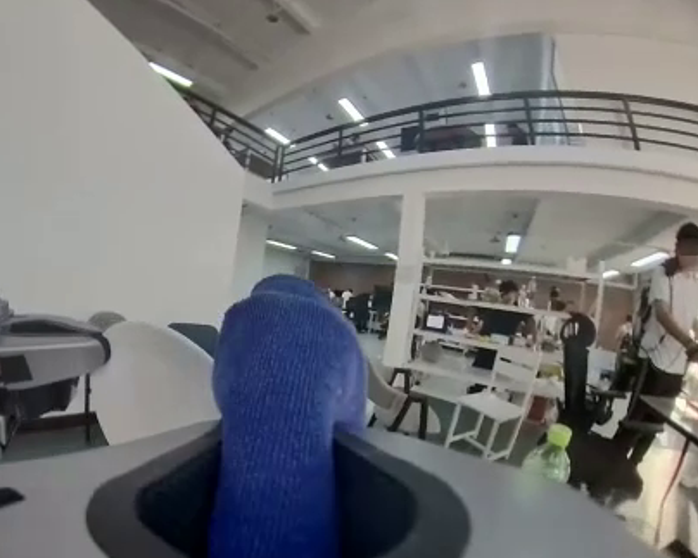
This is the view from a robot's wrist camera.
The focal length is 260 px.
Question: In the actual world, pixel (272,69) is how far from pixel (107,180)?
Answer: Roughly 534 centimetres

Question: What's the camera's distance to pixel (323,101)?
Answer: Roughly 569 centimetres

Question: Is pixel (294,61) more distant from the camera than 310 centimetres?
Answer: Yes

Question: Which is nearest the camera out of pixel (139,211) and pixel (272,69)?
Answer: Pixel (139,211)

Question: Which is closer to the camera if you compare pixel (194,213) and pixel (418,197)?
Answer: Pixel (194,213)

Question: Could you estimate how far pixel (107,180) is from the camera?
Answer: Roughly 107 centimetres

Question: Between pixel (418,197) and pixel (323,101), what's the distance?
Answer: Roughly 439 centimetres

